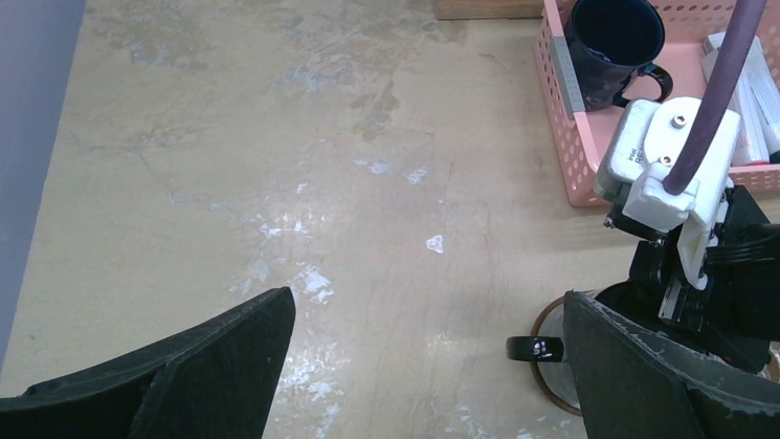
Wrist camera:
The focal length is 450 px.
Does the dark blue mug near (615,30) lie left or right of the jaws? right
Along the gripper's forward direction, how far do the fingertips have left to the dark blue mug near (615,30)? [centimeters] 37.0 cm
